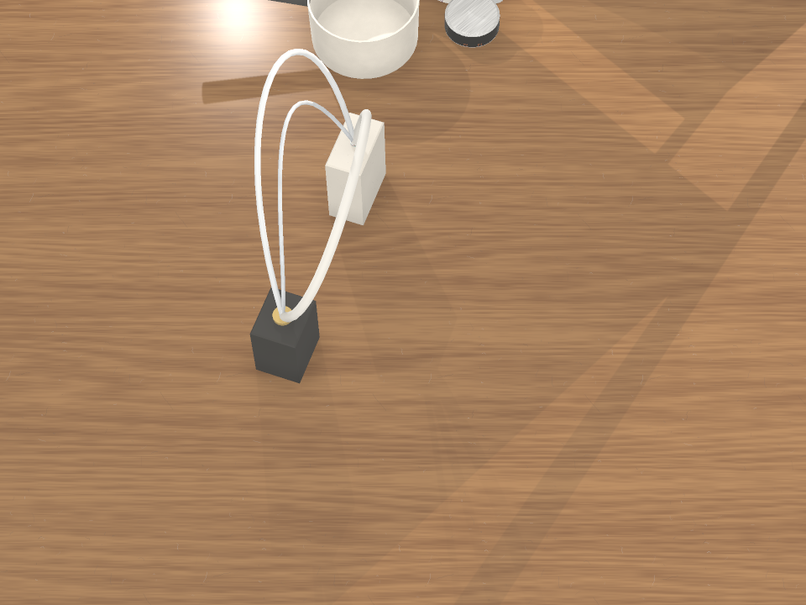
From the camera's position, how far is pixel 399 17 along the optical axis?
2.878 metres

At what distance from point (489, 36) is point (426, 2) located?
0.417ft

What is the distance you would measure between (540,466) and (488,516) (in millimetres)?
102

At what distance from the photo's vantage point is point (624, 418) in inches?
100.02

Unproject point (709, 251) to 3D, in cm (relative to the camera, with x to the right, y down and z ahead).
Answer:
(44.4, -7.4, 267.0)

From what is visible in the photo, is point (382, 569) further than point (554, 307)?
No

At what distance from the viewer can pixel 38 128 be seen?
9.141 ft

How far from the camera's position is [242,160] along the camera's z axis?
275.5 cm

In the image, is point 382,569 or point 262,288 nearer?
point 382,569

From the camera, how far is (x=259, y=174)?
7.848ft

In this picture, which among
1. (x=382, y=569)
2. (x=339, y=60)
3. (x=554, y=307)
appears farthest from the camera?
(x=339, y=60)

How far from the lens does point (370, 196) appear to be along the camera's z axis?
8.803 ft

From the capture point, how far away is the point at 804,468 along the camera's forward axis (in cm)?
250.2

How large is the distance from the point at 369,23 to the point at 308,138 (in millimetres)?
231

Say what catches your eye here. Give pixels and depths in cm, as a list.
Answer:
- can [472, 22]: 283.3 cm

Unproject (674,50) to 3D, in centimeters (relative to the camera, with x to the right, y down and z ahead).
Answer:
(41.9, -38.8, 284.6)

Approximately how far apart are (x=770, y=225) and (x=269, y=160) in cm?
74.6

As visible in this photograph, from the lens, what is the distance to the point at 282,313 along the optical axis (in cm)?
248.9
